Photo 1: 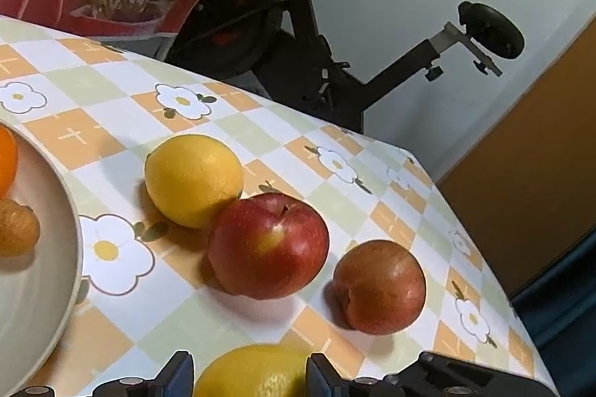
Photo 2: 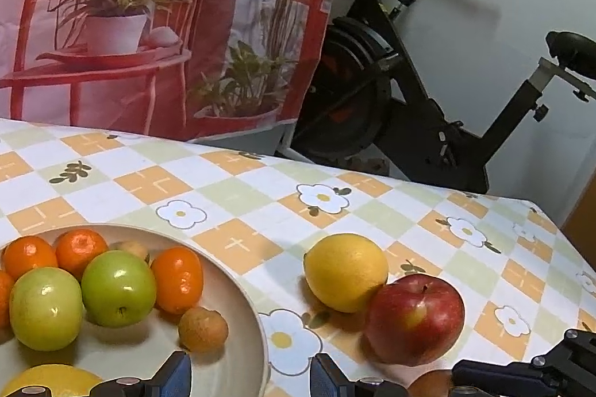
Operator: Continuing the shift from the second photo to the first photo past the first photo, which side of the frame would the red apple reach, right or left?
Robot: left
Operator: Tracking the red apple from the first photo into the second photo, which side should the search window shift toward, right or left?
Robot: right
